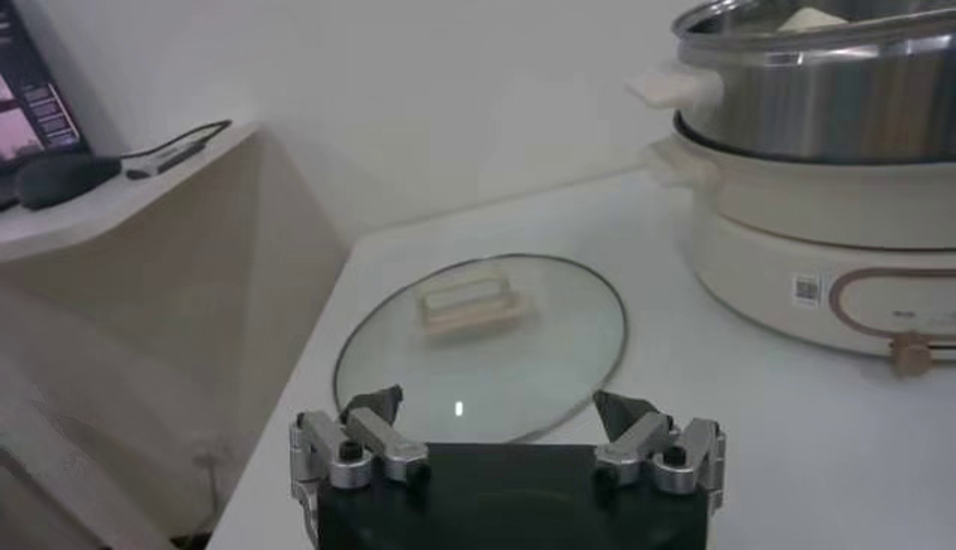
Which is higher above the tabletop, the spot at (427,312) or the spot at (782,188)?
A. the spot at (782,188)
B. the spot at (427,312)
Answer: A
